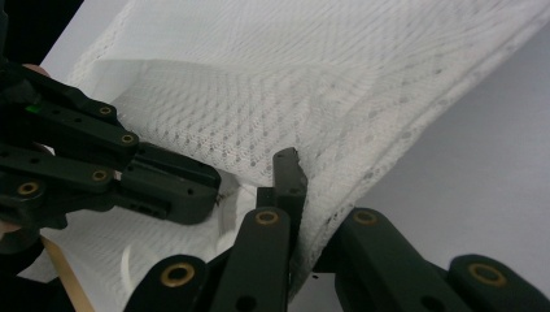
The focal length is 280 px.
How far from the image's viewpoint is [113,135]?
5.40 inches

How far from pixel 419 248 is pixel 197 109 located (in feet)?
0.445

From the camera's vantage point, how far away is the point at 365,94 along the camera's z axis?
0.114 meters

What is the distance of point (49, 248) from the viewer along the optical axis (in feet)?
0.735

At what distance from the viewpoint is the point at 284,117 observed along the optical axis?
13.8 centimetres

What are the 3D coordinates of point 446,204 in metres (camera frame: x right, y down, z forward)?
(0.069, 0.020, 0.113)

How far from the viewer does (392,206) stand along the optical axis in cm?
12.2

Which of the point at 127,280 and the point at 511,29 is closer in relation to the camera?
the point at 511,29

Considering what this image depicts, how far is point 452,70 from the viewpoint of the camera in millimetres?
92

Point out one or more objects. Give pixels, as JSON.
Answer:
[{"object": "mesh bag", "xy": [311, 83]}]

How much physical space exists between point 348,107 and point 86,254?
0.205 meters

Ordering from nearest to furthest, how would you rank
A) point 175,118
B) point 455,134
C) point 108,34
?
point 455,134 → point 175,118 → point 108,34

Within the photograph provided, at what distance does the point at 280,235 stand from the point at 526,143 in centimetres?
10.6

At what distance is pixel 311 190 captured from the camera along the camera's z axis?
8.5 cm

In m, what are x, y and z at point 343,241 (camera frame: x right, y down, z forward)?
(0.017, 0.021, 0.070)

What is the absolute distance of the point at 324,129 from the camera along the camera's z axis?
115 millimetres

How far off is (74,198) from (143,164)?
3.1cm
